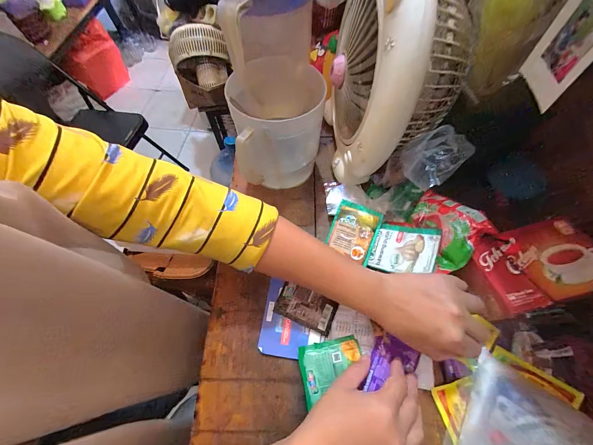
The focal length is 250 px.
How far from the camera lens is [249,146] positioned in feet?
1.077

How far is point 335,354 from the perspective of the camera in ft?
0.993

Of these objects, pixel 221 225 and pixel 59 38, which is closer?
pixel 221 225

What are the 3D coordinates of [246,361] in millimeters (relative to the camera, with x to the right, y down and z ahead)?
(-61, 168, 307)

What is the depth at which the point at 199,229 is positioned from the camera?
24.4cm

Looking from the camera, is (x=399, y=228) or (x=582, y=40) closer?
(x=582, y=40)

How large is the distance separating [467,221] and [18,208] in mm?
399

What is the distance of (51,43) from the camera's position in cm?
143.5

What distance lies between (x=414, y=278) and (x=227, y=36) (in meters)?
0.364

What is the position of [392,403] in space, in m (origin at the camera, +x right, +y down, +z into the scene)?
(0.087, 0.163, 0.228)

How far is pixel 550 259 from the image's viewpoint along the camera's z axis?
10.73 inches

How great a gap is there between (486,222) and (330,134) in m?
0.290

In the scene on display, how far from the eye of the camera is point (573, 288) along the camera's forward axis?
254 mm

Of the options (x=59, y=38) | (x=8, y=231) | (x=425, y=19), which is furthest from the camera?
(x=59, y=38)

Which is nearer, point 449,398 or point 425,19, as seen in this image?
point 425,19

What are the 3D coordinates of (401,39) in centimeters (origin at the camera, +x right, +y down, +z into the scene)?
(9.9, -17.2, 23.8)

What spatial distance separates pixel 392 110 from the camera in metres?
0.280

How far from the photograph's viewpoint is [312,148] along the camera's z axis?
0.355 m

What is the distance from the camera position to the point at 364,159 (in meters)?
0.327

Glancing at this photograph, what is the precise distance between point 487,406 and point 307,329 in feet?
0.635

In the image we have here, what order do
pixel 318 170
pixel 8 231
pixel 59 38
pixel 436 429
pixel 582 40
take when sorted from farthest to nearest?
1. pixel 59 38
2. pixel 318 170
3. pixel 436 429
4. pixel 582 40
5. pixel 8 231

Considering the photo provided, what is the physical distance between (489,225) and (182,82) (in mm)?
1118

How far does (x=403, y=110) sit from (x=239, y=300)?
307 millimetres
